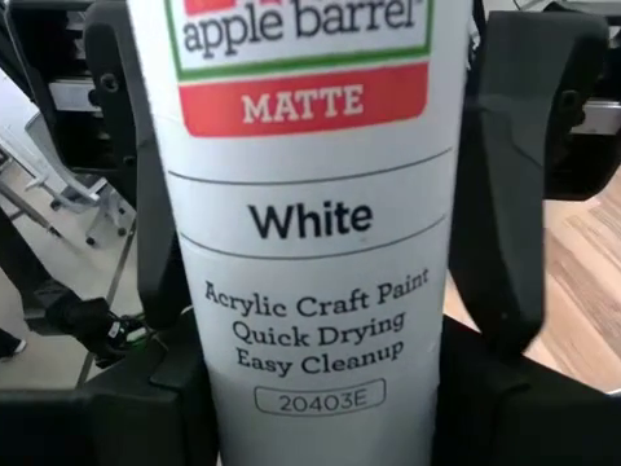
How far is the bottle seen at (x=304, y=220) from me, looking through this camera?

2.1 inches.

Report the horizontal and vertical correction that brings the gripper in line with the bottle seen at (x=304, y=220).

Left 0.2 inches / up 1.5 inches.

